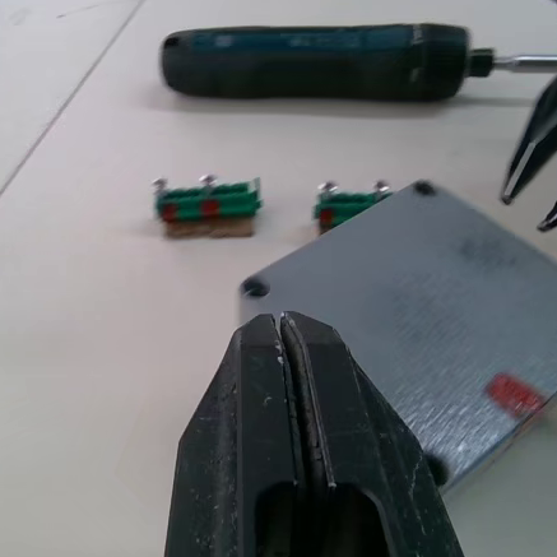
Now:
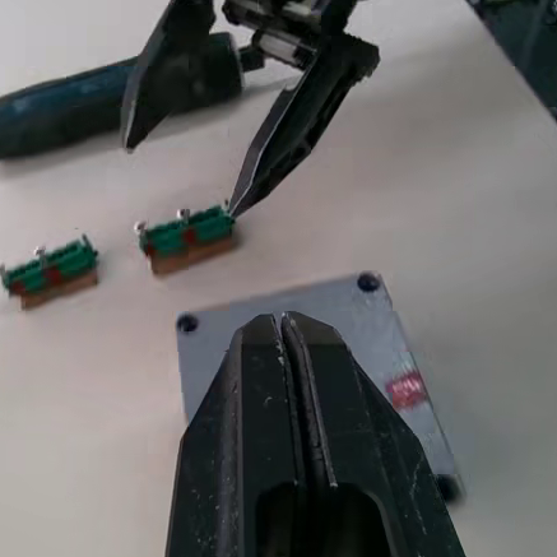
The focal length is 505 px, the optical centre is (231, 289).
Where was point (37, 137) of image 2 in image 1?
[228, 77]
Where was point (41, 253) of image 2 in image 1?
[207, 182]
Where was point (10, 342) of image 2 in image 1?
[142, 264]
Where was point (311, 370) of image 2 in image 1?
on the gripper
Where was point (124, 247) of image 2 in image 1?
[292, 208]
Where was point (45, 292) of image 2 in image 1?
[194, 225]
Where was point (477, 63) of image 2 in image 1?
out of view
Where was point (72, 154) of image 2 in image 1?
[252, 108]
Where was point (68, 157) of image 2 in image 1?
[247, 109]
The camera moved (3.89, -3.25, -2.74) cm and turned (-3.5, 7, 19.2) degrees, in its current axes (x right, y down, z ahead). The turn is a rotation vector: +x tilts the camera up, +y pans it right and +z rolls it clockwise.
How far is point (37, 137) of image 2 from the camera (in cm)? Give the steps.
Same point in image 1: (228, 77)
Lens distortion: small
With the camera's turn undone = (228, 77) rotated by (3.5, -7, -19.2) degrees = (88, 60)
Disparity in y = 60 - 137 = -77 px
Pixels from centre = 60 - 289 = -229 px
Depth = (focal length * move down - pixels from centre * move ahead) / disparity = (505 * (-3.25) - (-229) * (-2.74)) / (-77) = (-1641.25 - 627.46) / (-77) = -2268.71 / (-77) = 29.5 cm
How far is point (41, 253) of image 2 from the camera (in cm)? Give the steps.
Same point in image 1: (207, 182)
Lens distortion: small
With the camera's turn undone = (207, 182) rotated by (3.5, -7, -19.2) degrees = (104, 172)
Disparity in y = 172 - 253 = -81 px
Pixels from centre = 172 - 289 = -117 px
Depth = (focal length * move down - pixels from centre * move ahead) / disparity = (505 * (-3.25) - (-117) * (-2.74)) / (-81) = (-1641.25 - 320.58) / (-81) = -1961.83 / (-81) = 24.2 cm
